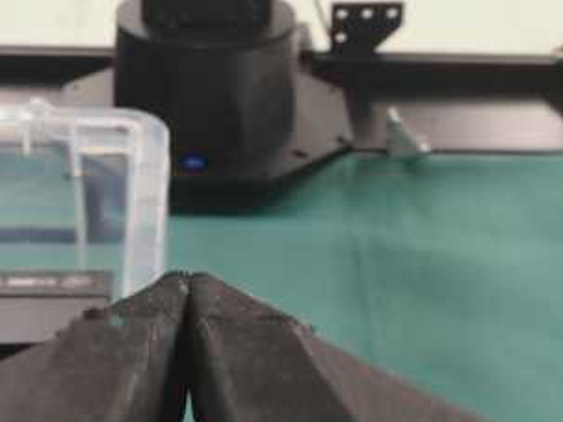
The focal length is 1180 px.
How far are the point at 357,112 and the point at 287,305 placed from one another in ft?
0.94

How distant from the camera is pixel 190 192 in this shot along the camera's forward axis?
79.7 centimetres

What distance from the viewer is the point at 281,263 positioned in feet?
2.39

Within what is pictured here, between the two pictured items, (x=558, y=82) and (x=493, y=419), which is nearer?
(x=493, y=419)

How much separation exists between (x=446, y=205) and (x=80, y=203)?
326 millimetres

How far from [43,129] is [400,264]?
277 millimetres

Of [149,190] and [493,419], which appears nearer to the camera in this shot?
[149,190]

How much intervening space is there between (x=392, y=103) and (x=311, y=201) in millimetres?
185

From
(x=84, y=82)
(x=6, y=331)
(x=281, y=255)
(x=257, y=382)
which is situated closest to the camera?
(x=257, y=382)

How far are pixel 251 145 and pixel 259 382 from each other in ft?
2.38

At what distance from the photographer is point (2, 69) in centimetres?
97.6

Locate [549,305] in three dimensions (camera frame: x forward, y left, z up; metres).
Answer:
(0.704, -0.155, -0.055)

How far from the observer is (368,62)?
98.6 centimetres

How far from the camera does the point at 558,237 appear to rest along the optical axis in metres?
0.78

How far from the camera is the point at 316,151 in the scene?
841 mm

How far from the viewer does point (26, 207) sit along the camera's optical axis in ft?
1.86

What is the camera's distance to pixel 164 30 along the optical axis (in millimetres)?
814

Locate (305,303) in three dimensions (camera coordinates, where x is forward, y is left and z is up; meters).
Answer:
(0.688, -0.014, -0.054)

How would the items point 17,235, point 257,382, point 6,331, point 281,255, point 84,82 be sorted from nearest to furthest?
1. point 257,382
2. point 6,331
3. point 17,235
4. point 281,255
5. point 84,82

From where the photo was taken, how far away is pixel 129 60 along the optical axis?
0.82 m

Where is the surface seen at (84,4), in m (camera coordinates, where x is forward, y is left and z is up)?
(3.223, 0.537, 0.564)

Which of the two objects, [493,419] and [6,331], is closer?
[6,331]

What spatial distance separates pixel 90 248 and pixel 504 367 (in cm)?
23.7
